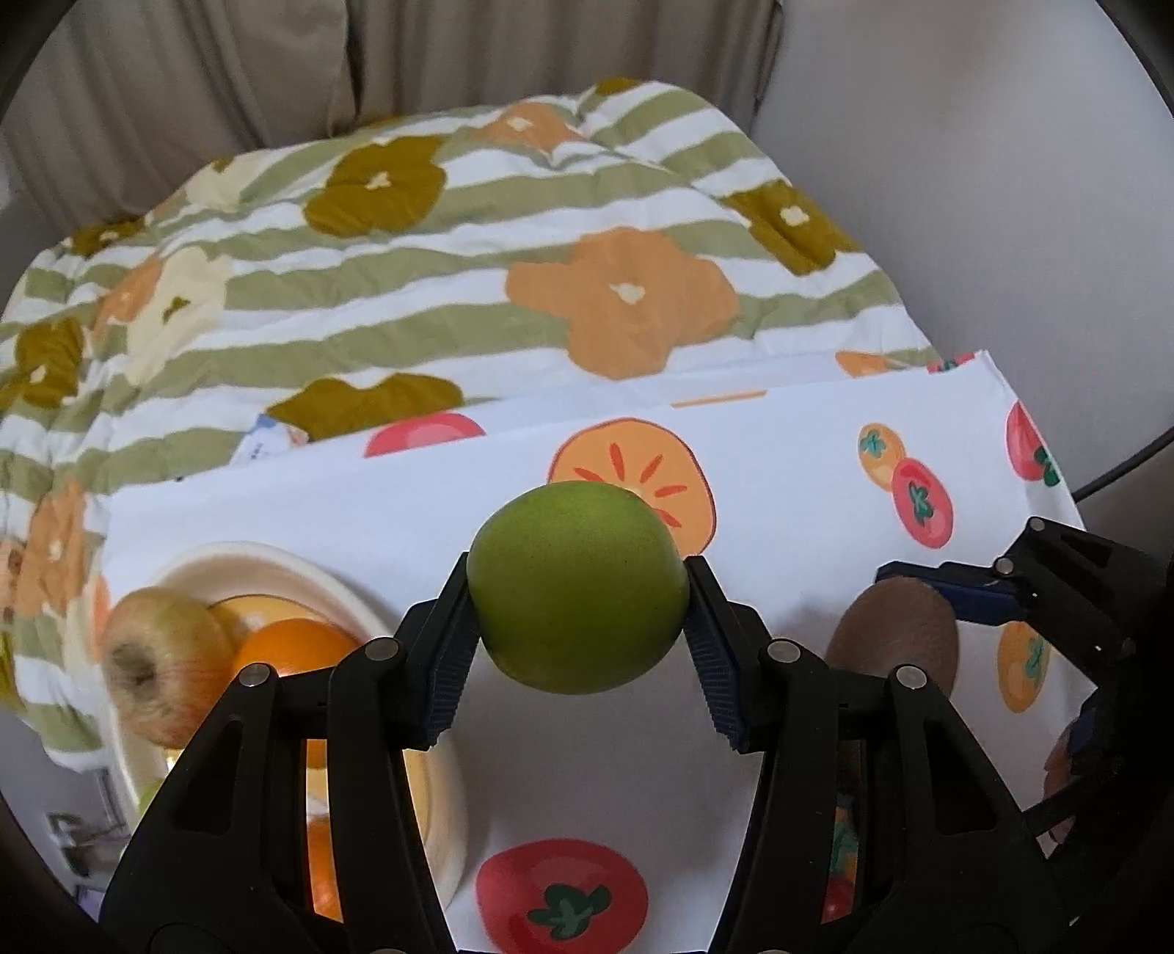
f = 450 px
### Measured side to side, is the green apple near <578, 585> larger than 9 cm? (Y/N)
N

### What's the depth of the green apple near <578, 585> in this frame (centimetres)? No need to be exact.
The depth is 9 cm.

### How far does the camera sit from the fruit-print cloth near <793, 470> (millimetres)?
It's about 233 mm away.

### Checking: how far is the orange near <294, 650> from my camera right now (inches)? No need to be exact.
It's about 5 in away.

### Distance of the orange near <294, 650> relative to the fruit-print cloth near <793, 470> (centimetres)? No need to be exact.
25 cm

